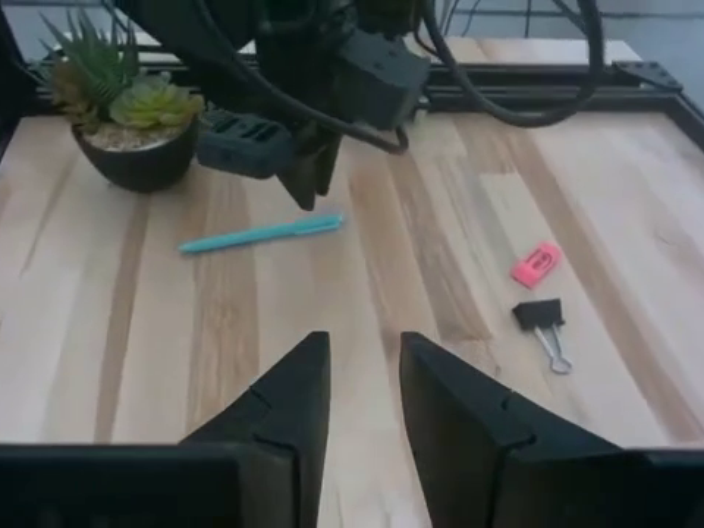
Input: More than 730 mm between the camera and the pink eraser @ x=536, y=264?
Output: No
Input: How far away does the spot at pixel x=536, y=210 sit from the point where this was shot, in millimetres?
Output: 456 mm, roughly.
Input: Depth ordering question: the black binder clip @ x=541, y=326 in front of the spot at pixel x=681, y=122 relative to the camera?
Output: Yes
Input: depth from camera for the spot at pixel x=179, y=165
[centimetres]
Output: 39.9 cm from the camera.
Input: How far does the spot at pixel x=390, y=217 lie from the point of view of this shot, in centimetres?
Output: Its depth is about 42.7 cm.
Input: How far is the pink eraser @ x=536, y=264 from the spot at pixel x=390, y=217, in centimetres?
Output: Approximately 12.7 cm.
